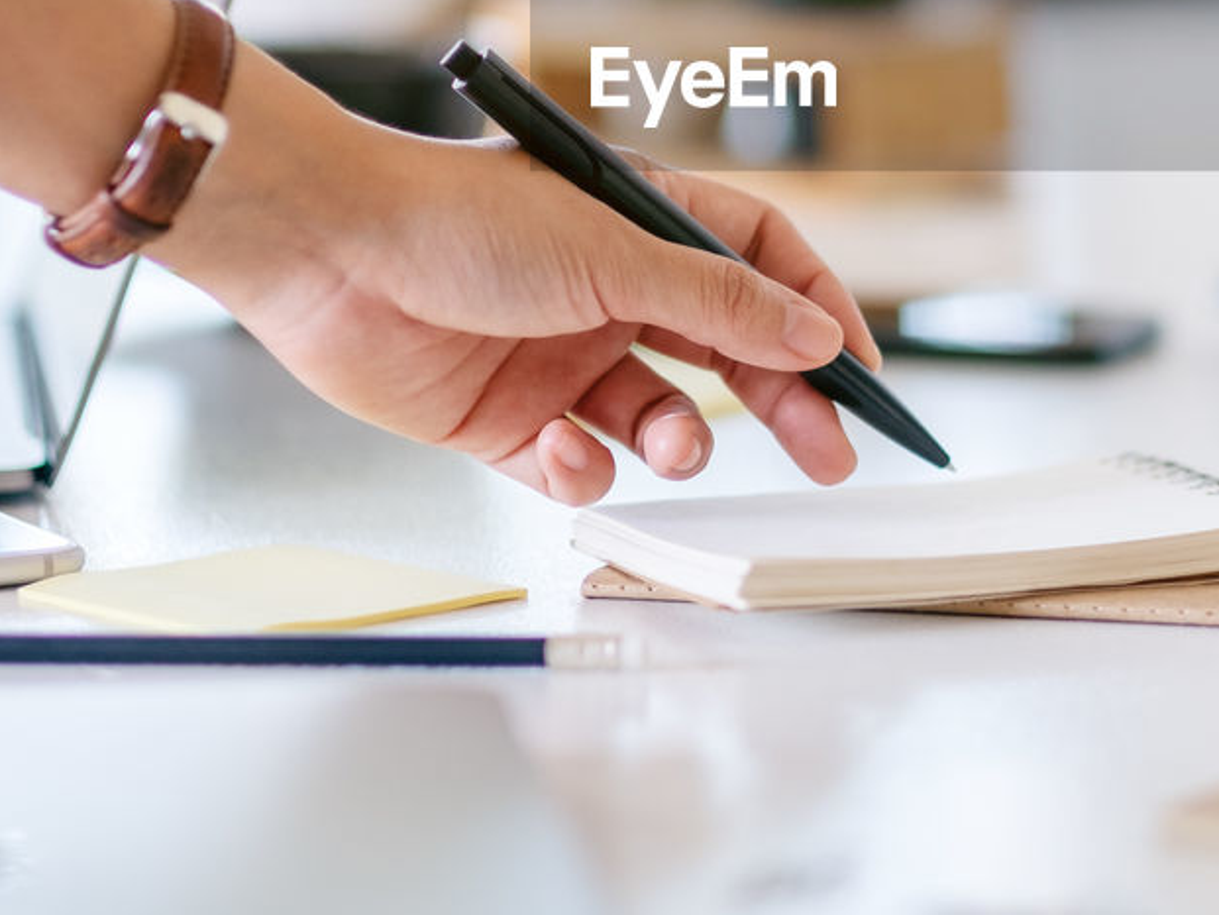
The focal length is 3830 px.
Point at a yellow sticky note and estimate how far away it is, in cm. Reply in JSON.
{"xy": [264, 592], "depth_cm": 77.0}
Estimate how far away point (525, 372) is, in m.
0.85
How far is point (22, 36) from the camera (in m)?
0.77
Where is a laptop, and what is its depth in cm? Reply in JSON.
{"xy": [63, 309], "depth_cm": 101.1}
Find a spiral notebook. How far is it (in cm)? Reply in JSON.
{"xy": [953, 537], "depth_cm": 79.2}
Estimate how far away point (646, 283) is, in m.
0.80
